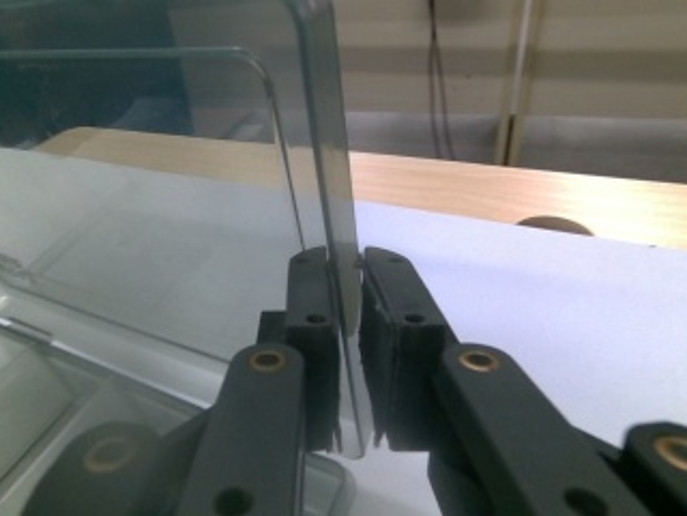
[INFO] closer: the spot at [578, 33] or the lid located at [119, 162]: the lid located at [119, 162]
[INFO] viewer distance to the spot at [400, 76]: 1355 mm
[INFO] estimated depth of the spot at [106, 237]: 165 mm
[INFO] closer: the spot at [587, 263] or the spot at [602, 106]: the spot at [587, 263]
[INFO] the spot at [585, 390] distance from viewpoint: 200 mm
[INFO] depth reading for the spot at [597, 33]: 1169 mm
